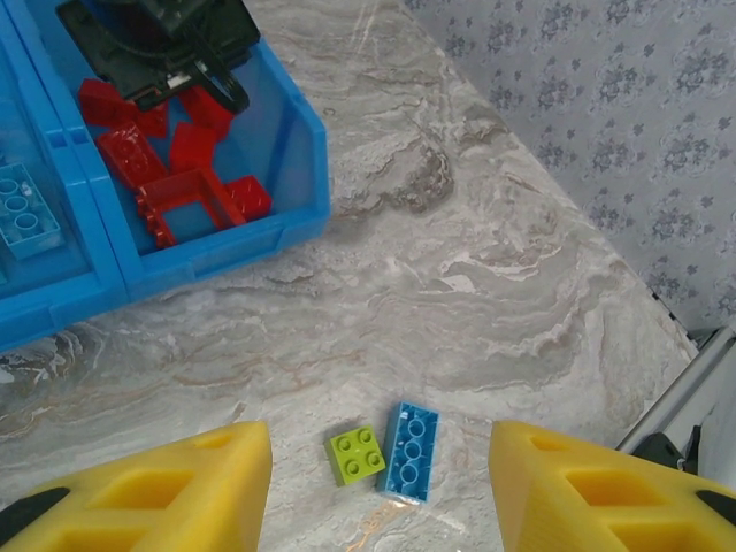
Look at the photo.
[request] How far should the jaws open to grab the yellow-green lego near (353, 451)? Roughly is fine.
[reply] Approximately 3 centimetres.
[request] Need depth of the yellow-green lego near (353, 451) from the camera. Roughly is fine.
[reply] Roughly 31 centimetres.
